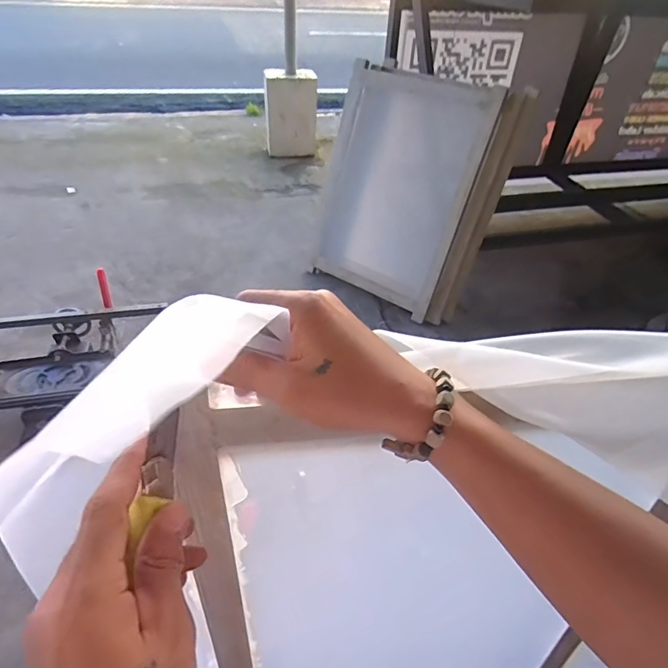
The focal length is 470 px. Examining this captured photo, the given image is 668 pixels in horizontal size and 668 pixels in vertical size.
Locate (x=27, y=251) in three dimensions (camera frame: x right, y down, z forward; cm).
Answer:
(-121.2, -32.5, 184.4)

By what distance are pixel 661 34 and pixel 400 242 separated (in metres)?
1.360

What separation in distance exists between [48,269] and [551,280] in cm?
183.2

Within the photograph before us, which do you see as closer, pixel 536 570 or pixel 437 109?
pixel 536 570

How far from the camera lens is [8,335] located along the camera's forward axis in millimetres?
1277

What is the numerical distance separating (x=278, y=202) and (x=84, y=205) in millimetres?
899

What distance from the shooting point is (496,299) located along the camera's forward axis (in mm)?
1733

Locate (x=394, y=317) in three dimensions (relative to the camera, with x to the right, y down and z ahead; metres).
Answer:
(0.198, -0.053, 1.523)

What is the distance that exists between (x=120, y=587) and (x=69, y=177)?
2.741 meters

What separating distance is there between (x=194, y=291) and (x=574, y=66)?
175.7cm

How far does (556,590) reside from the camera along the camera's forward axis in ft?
0.888

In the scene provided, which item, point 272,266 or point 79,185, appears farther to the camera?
point 79,185

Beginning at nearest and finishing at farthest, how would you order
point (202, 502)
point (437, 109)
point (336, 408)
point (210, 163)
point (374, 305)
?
point (336, 408), point (202, 502), point (437, 109), point (374, 305), point (210, 163)

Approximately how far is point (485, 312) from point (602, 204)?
799mm

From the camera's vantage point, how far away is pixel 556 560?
25.9cm

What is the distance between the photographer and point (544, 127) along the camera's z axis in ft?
6.839

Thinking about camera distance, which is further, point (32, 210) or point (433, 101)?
point (32, 210)

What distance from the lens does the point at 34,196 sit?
7.498 feet

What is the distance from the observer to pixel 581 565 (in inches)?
9.98

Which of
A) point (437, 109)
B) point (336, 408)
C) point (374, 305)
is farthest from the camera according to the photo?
point (374, 305)

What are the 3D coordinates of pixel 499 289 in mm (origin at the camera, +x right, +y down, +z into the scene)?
(608, -162, 1715)

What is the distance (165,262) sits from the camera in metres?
1.713

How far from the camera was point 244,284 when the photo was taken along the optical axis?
166.9 centimetres
